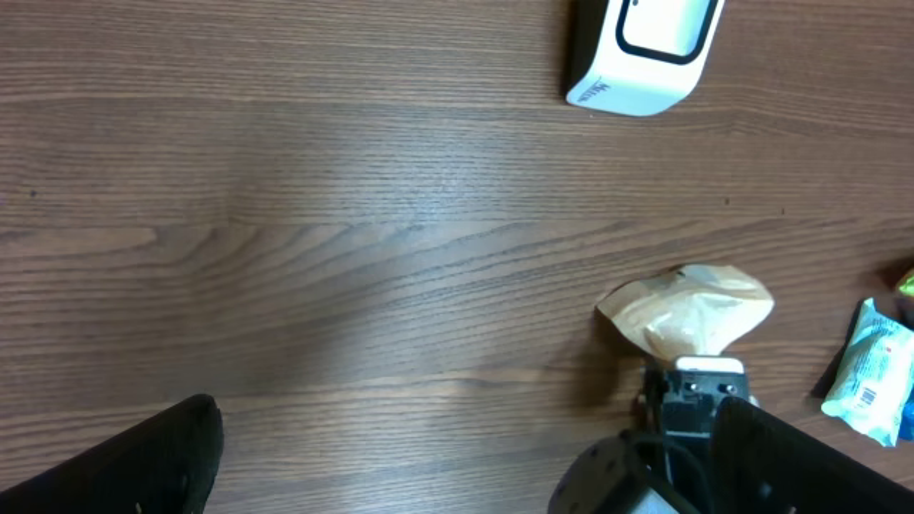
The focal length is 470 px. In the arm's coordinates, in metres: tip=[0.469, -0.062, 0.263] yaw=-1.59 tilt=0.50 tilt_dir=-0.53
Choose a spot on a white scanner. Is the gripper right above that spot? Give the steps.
White scanner: at (643, 37)
Where the gripper would land: (366, 291)
Gap right in the image ≈ 0.184 m
Gap up in the image ≈ 0.186 m
Image right, in the arm's axes = (cos(yaw), sin(yaw)) = (cos(-1.59), sin(-1.59)) = (-0.019, -1.000)
Image up, in the arm's axes = (-sin(yaw), cos(yaw)) = (1.000, -0.019)
Move = gap right * image right + gap up * image up = 0.184 * (-0.019, -1.000) + 0.186 * (1.000, -0.019) = (0.183, -0.188) m
Target = tip + move = (0.469, -0.062) + (0.183, -0.188) = (0.652, -0.250) m
Length of the move = sqrt(0.183^2 + (-0.188)^2) = 0.262 m
Lined up (within 0.02 m)? 0.262 >= 0.02, so no
